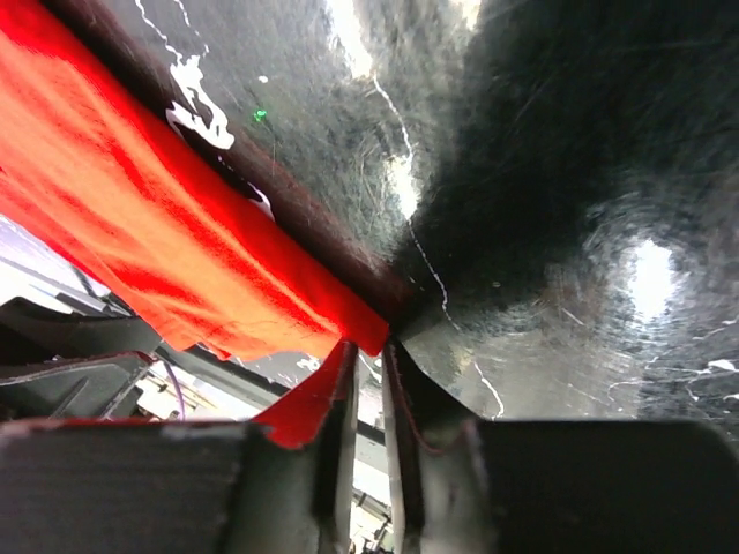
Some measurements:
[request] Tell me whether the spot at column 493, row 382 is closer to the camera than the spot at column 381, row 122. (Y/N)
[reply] N
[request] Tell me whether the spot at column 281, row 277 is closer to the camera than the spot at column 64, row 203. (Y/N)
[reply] Y
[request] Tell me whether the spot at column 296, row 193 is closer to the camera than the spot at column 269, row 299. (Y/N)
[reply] Y
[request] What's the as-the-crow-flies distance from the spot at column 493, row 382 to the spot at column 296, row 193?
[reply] 8.2 cm
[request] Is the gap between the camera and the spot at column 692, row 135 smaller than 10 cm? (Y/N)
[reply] Y
